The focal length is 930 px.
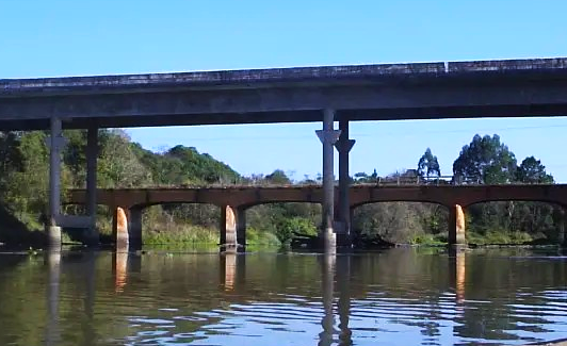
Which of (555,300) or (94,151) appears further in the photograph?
(94,151)

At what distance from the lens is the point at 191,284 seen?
85.2 feet

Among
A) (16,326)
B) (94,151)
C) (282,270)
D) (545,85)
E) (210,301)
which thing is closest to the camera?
(16,326)

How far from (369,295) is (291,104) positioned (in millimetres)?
32352

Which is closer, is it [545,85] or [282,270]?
[282,270]

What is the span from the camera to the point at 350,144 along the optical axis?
58880 millimetres

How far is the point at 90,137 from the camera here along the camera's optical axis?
210 feet

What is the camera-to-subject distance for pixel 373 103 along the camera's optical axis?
5343 centimetres

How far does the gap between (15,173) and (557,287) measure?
54.1 meters

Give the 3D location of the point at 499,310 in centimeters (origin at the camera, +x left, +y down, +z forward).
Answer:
(-437, 278, 1907)

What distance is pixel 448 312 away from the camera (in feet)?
60.6

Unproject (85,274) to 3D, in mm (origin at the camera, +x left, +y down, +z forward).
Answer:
(6443, 3299, 30048)

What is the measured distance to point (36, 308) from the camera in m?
17.5

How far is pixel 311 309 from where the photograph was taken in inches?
732

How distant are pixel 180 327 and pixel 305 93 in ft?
131

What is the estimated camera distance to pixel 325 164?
174 ft

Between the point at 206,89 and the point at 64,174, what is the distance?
28.6 meters

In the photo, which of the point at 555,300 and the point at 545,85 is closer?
the point at 555,300

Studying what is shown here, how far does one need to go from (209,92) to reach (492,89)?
53.3 feet

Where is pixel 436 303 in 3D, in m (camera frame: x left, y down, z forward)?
(-3.34, 2.86, 20.51)

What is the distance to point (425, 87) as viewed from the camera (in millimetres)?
52414

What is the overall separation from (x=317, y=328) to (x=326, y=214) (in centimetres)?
3834

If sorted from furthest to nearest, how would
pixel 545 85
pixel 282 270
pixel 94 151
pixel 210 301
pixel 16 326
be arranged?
pixel 94 151, pixel 545 85, pixel 282 270, pixel 210 301, pixel 16 326
